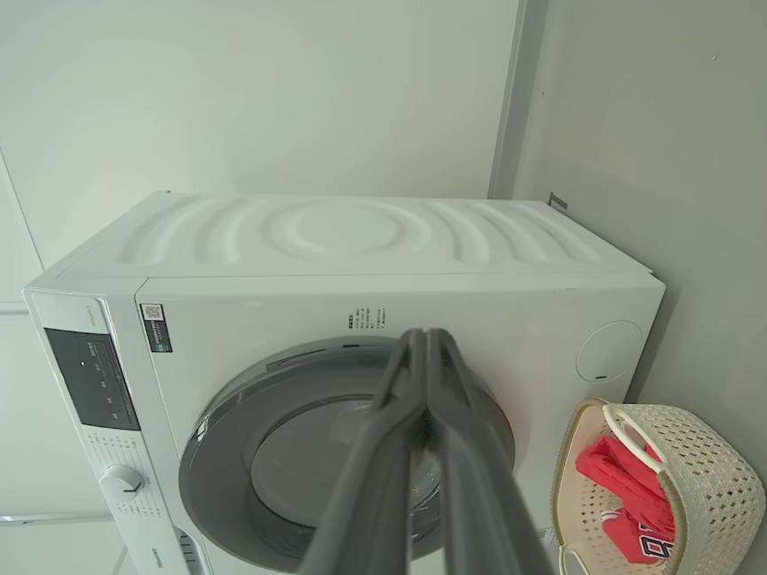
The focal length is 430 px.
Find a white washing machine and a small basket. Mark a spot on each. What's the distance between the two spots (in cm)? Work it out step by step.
White washing machine: pixel (224, 313), depth ≈ 52.1 cm
Small basket: pixel (711, 482), depth ≈ 43.6 cm
Gap across the image ≈ 56.7 cm
Depth gap = 52.1 - 43.6 = 8.5 cm
Total distance = √(gap across the image² + depth gap²) = √(56.7² + 8.5²) = 57.3 cm
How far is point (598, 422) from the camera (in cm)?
61.1
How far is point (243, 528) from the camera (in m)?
0.68
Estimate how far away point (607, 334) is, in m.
0.57
